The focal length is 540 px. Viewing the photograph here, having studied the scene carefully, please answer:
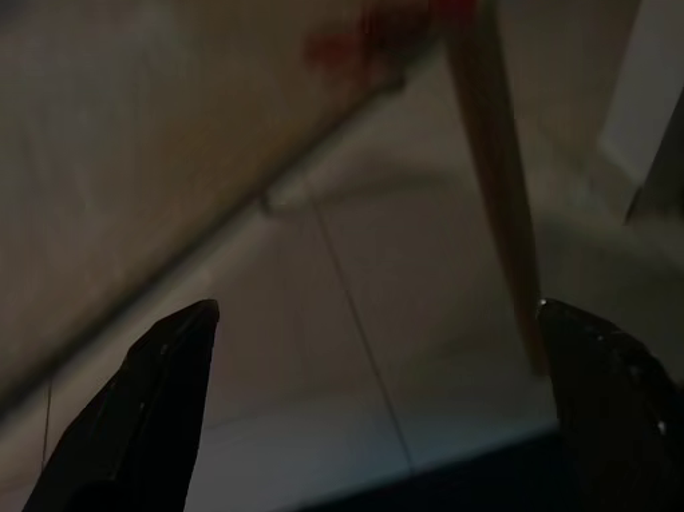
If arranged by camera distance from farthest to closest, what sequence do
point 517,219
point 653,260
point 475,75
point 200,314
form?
point 653,260 → point 517,219 → point 475,75 → point 200,314

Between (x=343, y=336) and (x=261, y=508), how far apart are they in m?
0.299

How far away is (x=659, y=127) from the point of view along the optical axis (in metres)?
0.905

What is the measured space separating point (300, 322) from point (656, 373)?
891 mm

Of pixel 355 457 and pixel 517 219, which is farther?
pixel 355 457

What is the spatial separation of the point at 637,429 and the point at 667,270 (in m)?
0.977

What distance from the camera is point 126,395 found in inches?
2.93

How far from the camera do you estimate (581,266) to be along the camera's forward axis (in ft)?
3.080

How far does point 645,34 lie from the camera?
0.876 m

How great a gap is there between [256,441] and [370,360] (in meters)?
0.222

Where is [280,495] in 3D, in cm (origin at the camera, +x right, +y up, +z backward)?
(-9.0, -35.2, -78.7)

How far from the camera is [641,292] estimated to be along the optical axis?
89.2 cm

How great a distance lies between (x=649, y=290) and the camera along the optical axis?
892 millimetres

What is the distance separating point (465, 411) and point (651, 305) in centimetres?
35.9

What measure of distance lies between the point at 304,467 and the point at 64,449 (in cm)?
79.4

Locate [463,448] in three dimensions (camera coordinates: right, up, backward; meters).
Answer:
(0.180, -0.284, -0.792)

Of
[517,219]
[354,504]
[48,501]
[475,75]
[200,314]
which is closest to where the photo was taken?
[48,501]

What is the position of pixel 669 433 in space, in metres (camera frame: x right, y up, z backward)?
(0.042, -0.023, -0.069)

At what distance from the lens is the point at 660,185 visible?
988 mm

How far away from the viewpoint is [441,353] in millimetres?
880

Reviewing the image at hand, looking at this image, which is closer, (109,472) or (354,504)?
(109,472)

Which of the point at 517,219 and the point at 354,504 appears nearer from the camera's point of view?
the point at 517,219

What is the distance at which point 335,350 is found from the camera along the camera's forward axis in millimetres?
911
